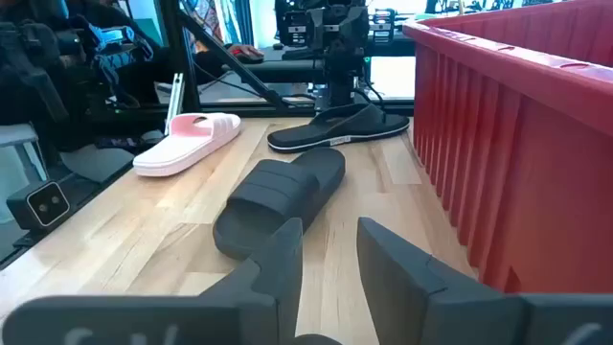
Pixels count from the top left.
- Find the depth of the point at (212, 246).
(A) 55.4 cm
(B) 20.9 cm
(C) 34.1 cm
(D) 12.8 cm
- (C)
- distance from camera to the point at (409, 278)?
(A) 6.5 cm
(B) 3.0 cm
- (A)
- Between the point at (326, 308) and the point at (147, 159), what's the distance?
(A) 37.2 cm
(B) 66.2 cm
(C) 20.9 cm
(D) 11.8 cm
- (A)
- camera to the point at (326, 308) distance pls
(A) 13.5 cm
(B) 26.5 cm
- (B)
